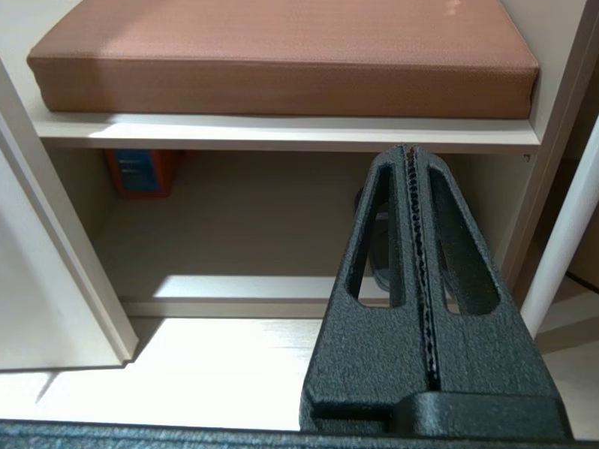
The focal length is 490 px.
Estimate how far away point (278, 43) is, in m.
0.641
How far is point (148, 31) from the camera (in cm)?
65.7
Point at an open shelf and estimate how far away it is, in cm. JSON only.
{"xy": [253, 247], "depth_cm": 95.2}
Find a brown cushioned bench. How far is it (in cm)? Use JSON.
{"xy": [283, 28], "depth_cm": 67.6}
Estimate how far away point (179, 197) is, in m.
1.035
